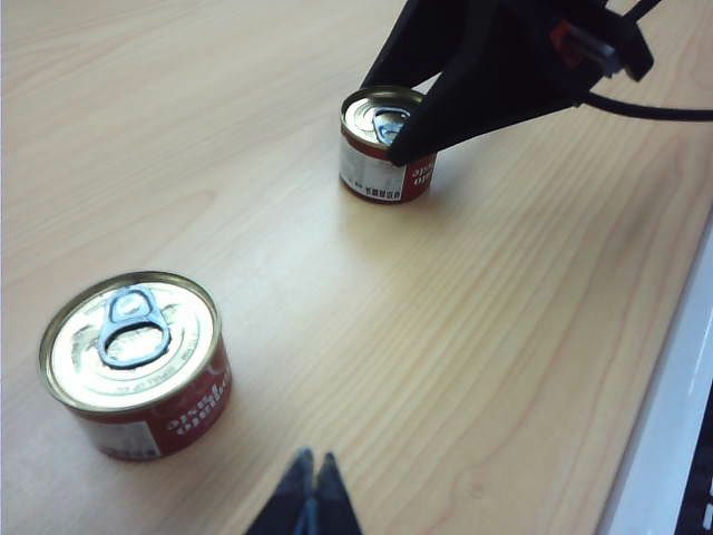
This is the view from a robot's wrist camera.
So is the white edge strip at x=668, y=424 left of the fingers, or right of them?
right
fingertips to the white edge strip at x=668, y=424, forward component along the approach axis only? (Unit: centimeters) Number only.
7.6
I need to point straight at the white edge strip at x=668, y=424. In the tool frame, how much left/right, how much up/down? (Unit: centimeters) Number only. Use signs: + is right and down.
12.3, 6.5
